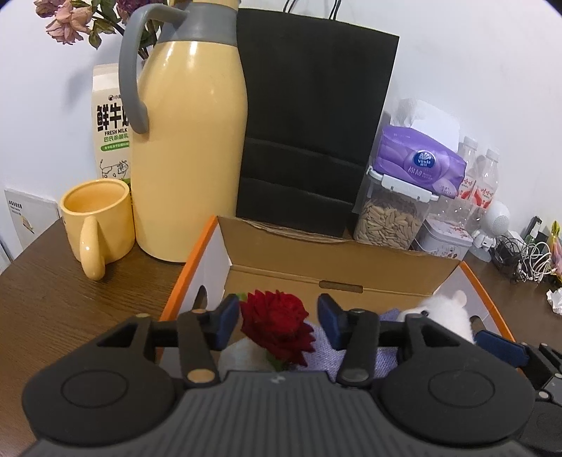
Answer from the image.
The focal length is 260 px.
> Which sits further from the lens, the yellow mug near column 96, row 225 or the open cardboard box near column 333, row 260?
The open cardboard box
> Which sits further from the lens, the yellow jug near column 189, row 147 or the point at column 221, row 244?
The point at column 221, row 244
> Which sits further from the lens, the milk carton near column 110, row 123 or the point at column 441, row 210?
The point at column 441, row 210
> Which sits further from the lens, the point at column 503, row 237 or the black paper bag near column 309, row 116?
The point at column 503, row 237
